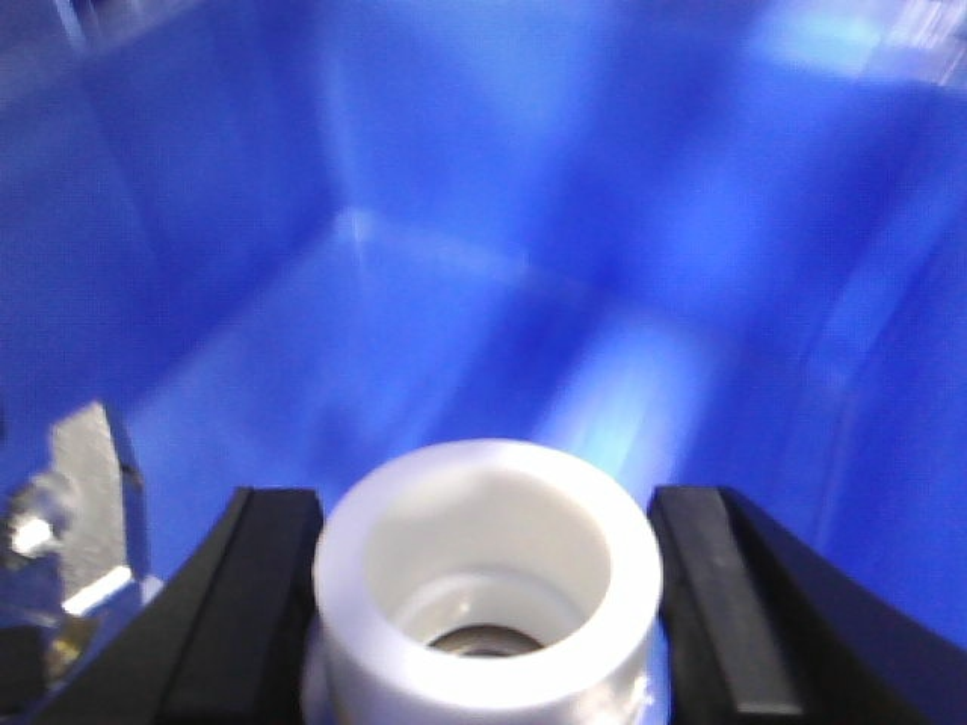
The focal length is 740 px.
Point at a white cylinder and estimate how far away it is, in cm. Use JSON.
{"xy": [472, 547], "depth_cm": 11.1}
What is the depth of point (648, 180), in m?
0.36
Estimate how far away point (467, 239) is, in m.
0.43
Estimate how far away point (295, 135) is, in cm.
39.2
